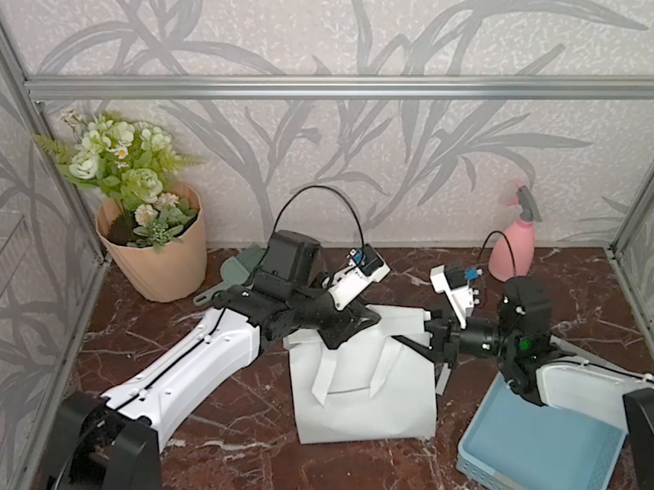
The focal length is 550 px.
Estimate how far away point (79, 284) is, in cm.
120.8
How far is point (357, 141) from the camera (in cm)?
107.8
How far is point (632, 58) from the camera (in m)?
0.952
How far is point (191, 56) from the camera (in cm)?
94.0
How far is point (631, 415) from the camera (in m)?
0.522
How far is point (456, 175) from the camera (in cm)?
114.0
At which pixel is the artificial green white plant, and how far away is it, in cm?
(135, 160), 96.0 cm
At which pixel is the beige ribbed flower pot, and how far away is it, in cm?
(167, 272), 104.9 cm
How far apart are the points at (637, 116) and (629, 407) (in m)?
0.734
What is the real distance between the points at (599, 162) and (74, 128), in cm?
100.6
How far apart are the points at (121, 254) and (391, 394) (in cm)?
54.8
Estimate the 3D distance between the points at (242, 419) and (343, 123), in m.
0.582
